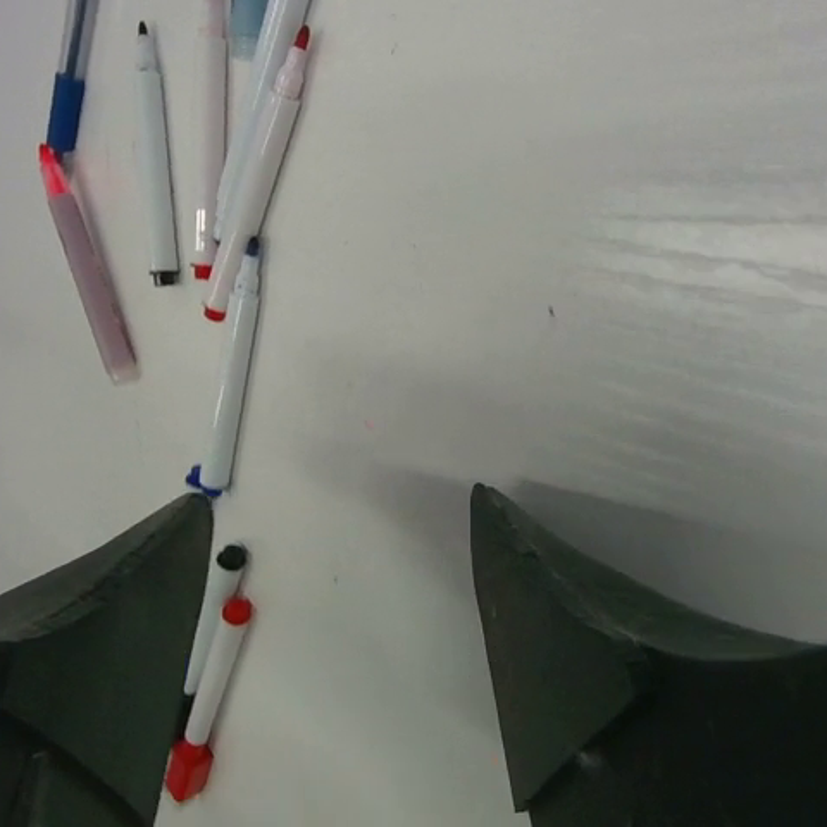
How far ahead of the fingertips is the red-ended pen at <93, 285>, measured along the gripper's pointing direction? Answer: 13.1 centimetres
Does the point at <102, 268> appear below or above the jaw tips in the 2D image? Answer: above
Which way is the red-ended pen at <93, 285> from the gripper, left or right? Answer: left
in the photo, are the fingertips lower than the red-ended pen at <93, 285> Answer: yes
